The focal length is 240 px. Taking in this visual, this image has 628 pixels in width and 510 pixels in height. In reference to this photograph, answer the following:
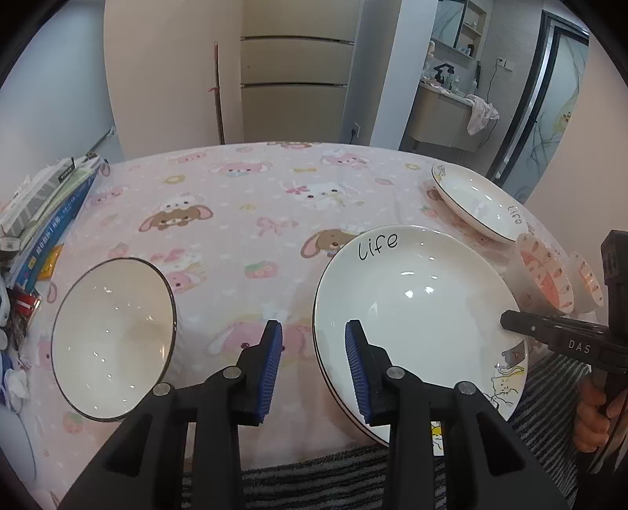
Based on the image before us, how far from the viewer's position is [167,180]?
0.30 meters

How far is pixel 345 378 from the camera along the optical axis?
136 millimetres

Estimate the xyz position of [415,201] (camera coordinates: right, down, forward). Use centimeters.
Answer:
(15.2, -9.4, 32.6)

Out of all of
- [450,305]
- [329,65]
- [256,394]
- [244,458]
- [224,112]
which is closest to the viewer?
[256,394]

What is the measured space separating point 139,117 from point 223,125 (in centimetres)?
65.0

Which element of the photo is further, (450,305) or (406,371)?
(450,305)

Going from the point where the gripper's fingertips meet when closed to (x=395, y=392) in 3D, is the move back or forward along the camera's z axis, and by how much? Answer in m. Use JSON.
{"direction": "back", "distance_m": 0.063}

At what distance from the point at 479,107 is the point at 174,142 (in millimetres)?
2178

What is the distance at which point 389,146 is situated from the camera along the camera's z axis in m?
1.41

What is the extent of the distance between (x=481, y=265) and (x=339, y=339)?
169 mm

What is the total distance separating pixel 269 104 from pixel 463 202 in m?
1.01

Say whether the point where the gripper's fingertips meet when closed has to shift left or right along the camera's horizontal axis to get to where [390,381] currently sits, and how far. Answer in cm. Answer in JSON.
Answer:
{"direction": "right", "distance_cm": 2.6}

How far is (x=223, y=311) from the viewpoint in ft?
0.62

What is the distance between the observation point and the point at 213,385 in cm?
6.8

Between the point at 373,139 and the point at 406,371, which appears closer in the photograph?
the point at 406,371

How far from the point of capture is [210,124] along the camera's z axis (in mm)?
1305

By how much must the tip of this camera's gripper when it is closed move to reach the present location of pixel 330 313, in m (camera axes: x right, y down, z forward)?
(0.012, -0.001, 0.034)

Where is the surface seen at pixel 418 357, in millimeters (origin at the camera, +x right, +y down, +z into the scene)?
(84, 75, 171)

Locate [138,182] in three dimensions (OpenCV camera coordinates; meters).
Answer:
(-0.282, -0.133, 0.298)

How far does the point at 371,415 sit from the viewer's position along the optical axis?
6.2 centimetres

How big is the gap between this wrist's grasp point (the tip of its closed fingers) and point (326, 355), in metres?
0.02

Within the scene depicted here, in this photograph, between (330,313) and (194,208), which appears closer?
(330,313)

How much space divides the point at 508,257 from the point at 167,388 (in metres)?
0.41

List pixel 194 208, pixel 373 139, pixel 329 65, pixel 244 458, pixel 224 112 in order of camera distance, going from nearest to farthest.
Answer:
pixel 244 458, pixel 194 208, pixel 329 65, pixel 224 112, pixel 373 139

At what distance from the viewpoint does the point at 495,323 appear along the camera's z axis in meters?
0.18

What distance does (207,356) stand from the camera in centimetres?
16.4

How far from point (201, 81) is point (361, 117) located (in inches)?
41.86
